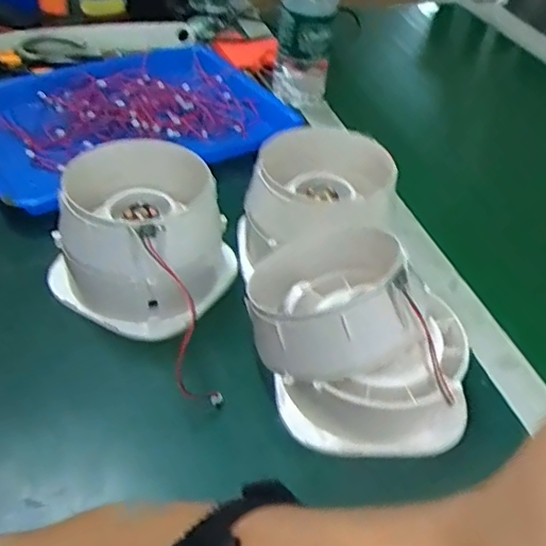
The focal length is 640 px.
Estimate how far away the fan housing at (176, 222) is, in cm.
52.6
